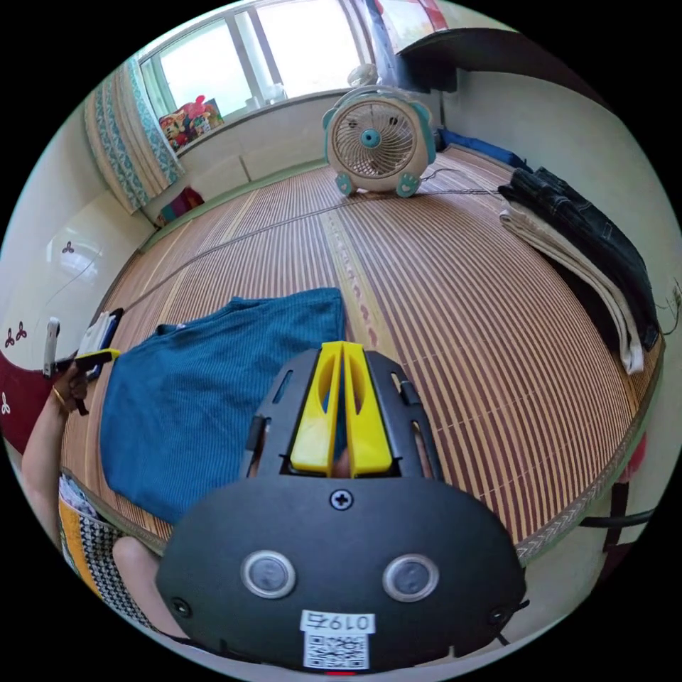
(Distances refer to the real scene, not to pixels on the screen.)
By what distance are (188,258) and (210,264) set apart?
10.42 inches

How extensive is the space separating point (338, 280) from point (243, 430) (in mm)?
316

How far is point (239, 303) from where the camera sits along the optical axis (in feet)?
1.257

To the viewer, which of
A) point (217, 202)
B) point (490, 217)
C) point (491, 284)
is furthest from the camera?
point (217, 202)

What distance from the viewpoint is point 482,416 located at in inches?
8.35

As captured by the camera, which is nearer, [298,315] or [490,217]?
[298,315]

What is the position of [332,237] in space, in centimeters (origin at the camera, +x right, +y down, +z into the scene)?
(-2.7, -27.8, 47.7)

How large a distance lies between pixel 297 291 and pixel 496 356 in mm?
374

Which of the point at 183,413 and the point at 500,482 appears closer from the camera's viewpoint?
the point at 500,482

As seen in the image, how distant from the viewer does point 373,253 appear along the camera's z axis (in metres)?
0.407

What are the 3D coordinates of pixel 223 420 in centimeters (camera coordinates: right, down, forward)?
(-19.4, 12.3, 27.5)

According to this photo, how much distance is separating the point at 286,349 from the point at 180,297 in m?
0.492

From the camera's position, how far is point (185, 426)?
27.8 centimetres

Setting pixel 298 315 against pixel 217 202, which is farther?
pixel 217 202

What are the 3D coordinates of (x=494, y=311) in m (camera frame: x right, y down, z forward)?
(0.259, -0.056, 0.280)

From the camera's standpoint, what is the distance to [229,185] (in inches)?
51.45

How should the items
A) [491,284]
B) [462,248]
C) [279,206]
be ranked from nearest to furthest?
[491,284]
[462,248]
[279,206]

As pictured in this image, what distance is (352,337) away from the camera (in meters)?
0.313

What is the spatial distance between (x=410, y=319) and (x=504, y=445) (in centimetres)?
22.9

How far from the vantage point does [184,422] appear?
0.282 metres

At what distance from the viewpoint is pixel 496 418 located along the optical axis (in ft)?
0.673

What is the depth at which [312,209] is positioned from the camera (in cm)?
62.3

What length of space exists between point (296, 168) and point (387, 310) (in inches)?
67.28
